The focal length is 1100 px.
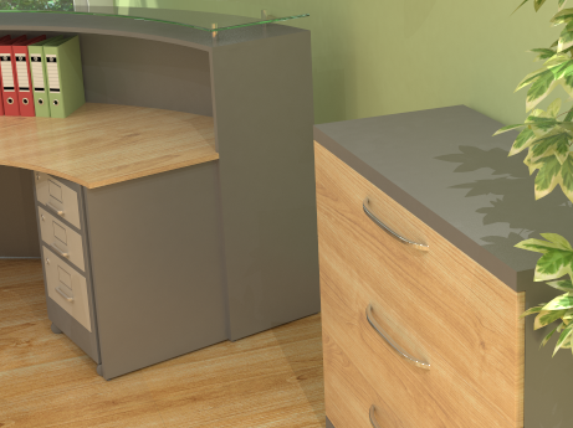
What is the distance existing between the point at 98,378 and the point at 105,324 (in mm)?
215

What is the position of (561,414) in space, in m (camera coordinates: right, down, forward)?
(0.54, 0.39, 2.18)

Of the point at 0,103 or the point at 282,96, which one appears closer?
the point at 282,96

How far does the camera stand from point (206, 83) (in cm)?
414

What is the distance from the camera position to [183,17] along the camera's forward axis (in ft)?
12.5

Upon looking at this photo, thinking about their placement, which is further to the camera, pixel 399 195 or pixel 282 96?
pixel 282 96

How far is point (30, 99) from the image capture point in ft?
14.0

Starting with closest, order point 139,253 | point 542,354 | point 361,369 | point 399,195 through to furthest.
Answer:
point 542,354 < point 399,195 < point 361,369 < point 139,253

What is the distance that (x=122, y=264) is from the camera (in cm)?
366

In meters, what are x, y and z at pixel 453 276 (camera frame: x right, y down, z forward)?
(0.35, 0.13, 2.31)

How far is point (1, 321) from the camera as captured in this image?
4.24 m

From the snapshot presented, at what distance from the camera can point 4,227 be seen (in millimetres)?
4782

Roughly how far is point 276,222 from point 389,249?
1336 mm

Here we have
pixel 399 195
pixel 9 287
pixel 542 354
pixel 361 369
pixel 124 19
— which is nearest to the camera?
pixel 542 354

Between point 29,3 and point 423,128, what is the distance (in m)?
2.01

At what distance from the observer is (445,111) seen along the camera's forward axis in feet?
10.2

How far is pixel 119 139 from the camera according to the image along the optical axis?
12.9 ft

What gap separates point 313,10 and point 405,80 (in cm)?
89

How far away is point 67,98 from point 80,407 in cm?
128

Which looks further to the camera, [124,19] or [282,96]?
[124,19]

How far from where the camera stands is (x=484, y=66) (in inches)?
120

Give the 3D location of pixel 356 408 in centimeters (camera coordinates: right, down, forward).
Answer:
(19, 53, 306)

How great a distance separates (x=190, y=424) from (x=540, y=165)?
1.91 m
